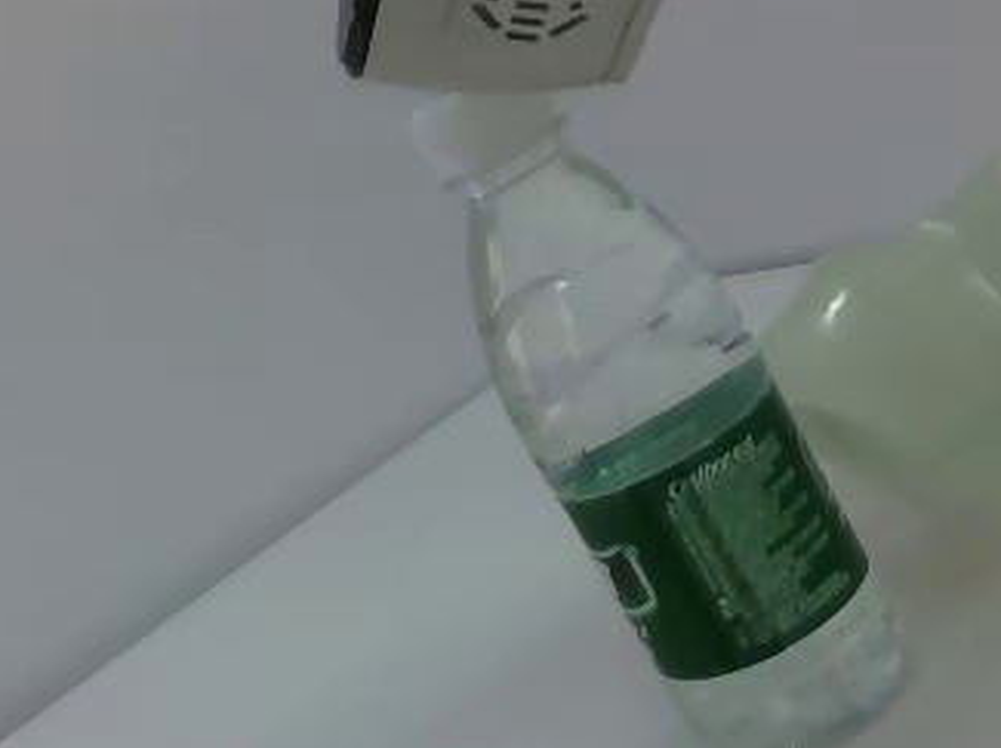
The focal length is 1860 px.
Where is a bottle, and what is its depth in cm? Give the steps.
Position in the image: (629, 374)
Edges: (542, 469), (759, 354)
Span in the image = sqrt((759 - 542)^2 + (469 - 354)^2) = 246 px
Actual span: about 5.8 cm
Distance = focal length * actual span / span in the image = 1860 * 5.8 / 246 = 43.9 cm
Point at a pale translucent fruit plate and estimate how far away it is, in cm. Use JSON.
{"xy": [916, 367], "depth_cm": 58.1}
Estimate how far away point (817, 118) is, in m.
0.79
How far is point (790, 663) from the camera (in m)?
0.44
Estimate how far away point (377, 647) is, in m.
0.69
